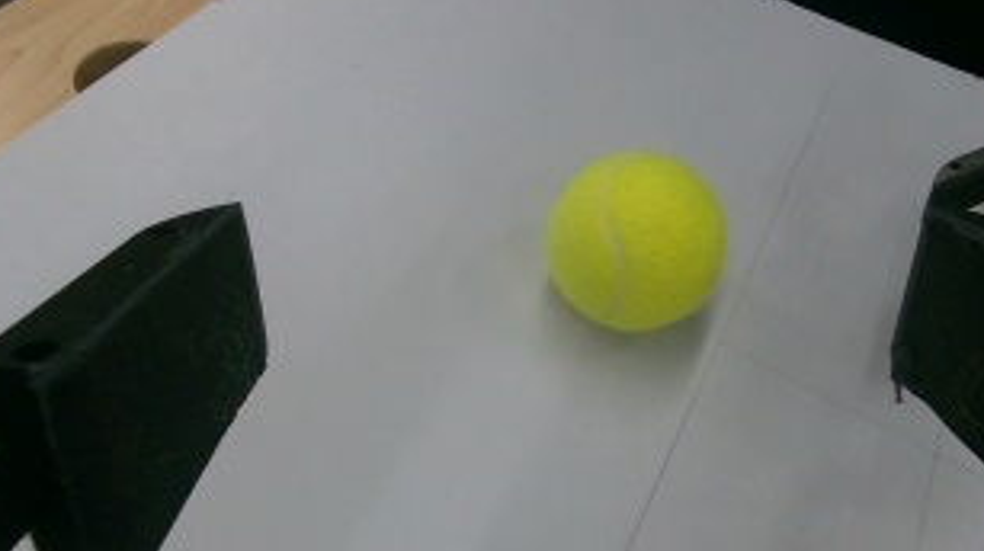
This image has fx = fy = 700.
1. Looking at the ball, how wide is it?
63 mm
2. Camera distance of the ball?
232 mm
